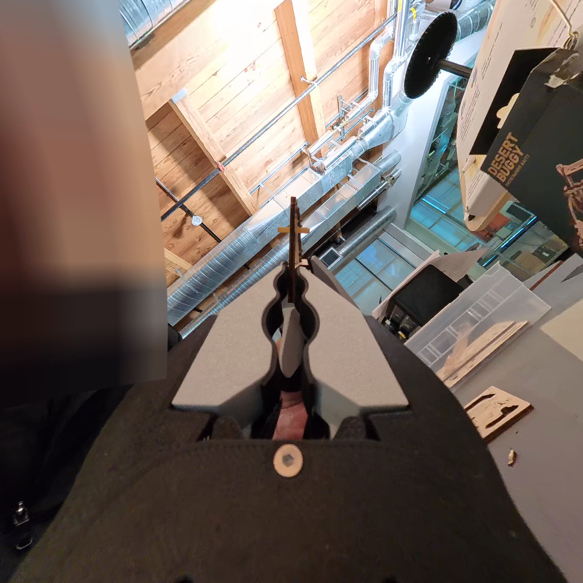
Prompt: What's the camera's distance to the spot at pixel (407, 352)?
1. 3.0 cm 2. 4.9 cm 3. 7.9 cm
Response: 3. 7.9 cm

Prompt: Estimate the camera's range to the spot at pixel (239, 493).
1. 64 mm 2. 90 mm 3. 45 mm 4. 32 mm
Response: 3. 45 mm

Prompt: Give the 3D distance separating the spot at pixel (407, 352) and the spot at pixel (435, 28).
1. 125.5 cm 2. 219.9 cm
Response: 2. 219.9 cm

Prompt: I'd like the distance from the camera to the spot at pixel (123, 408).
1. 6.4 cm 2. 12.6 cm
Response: 1. 6.4 cm

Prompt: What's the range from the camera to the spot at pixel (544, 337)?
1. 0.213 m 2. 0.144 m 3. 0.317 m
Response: 3. 0.317 m

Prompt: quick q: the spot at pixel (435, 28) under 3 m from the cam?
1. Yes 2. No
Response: 1. Yes

